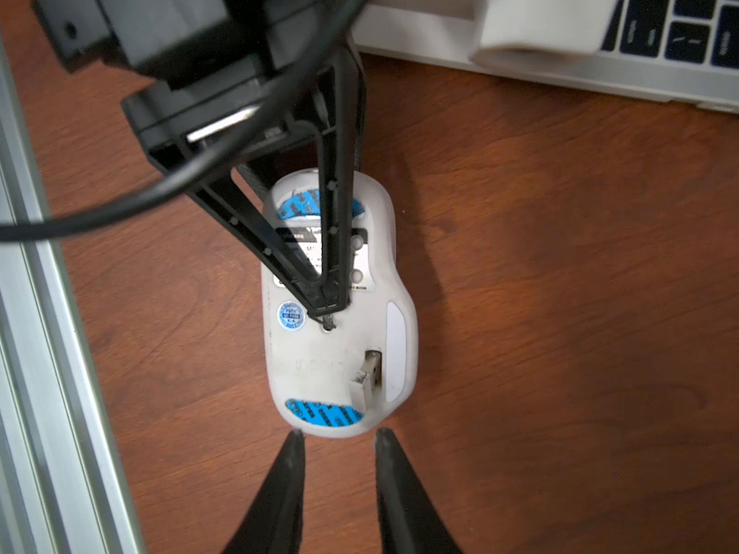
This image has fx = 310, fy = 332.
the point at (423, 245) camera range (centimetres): 15.9
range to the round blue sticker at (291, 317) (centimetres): 12.5
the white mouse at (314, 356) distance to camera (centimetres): 12.7
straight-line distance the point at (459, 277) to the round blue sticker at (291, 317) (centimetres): 8.5
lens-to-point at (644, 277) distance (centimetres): 15.7
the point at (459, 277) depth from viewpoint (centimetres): 15.9
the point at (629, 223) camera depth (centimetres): 15.8
